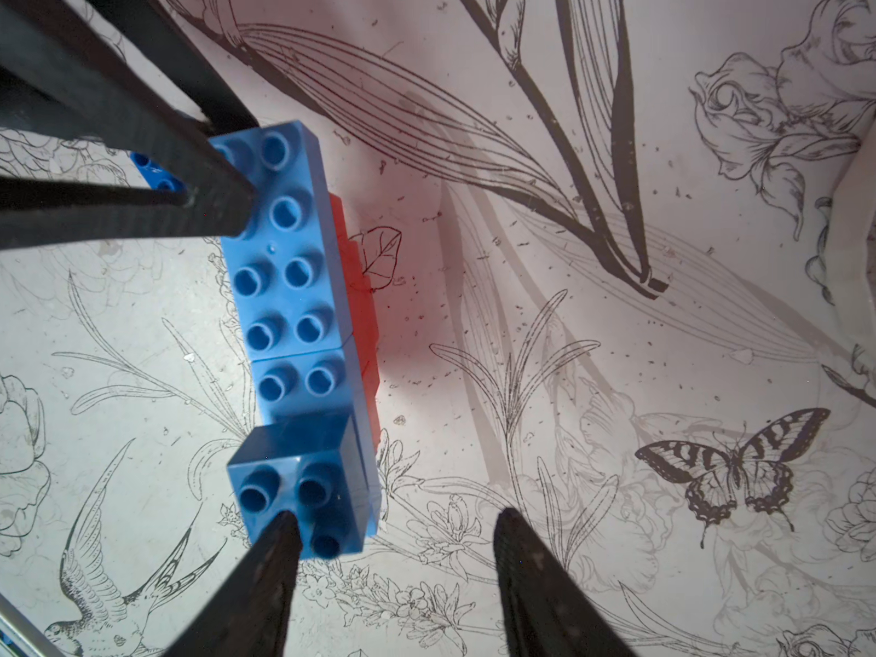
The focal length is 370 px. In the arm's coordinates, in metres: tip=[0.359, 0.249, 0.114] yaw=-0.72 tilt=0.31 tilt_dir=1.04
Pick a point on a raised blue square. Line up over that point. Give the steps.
Raised blue square: pixel (300, 483)
Where the gripper would land: (410, 389)
Gap right in the picture: about -0.025 m
Gap up in the picture: about 0.012 m (measured parallel to the ground, though from here the point appears below the landing spot)
Picture right, in the arm's axes = (cos(yaw), sin(yaw)) = (cos(-0.72), sin(-0.72)) = (0.752, -0.659)
Picture up, in the arm's axes = (-sin(yaw), cos(yaw)) = (0.659, 0.752)
Move = gap right * picture right + gap up * picture up = -0.025 * (0.752, -0.659) + 0.012 * (0.659, 0.752) = (-0.011, 0.025) m
Target = tip + move = (0.359, 0.249) + (-0.011, 0.025) = (0.348, 0.274) m
Distance to move = sqrt((-0.011)^2 + 0.025^2) = 0.027 m
Lined up before moving (within 0.02 m)? 0.027 >= 0.02, so no
